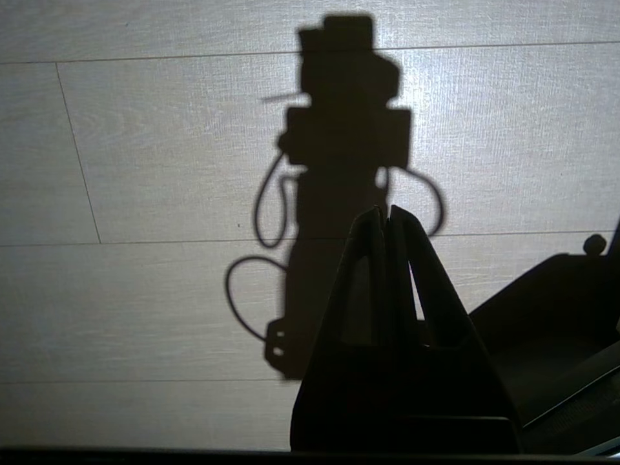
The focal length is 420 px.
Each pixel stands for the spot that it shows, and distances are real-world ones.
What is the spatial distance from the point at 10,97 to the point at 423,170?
1.444 ft

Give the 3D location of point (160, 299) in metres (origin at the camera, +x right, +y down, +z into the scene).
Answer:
(-0.181, 0.082, 0.530)

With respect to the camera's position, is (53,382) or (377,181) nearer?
(377,181)

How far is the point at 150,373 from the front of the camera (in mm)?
574

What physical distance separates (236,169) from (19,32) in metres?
0.246

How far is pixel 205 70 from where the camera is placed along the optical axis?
0.434 meters

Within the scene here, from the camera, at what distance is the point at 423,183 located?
0.450 m

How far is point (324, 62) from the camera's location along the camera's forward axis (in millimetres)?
420

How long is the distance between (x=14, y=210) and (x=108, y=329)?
0.176m

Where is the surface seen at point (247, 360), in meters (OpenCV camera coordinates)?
(-0.079, 0.164, 0.549)

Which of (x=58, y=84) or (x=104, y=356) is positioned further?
(x=104, y=356)

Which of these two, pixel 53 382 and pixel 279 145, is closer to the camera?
pixel 279 145

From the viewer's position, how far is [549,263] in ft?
1.523

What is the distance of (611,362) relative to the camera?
11.69 inches

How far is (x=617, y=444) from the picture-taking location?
0.828 feet

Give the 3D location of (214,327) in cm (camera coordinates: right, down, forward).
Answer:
(-11.8, 11.8, 53.6)

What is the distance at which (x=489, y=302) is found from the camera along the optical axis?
488 millimetres

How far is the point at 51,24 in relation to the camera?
43.6 centimetres

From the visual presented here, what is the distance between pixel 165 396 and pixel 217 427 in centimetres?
8.4

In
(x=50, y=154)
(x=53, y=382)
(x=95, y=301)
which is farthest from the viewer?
(x=53, y=382)

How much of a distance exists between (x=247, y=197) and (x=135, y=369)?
0.289m

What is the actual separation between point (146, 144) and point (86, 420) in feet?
1.362

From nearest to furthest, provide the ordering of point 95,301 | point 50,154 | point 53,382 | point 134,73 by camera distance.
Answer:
point 134,73 → point 50,154 → point 95,301 → point 53,382
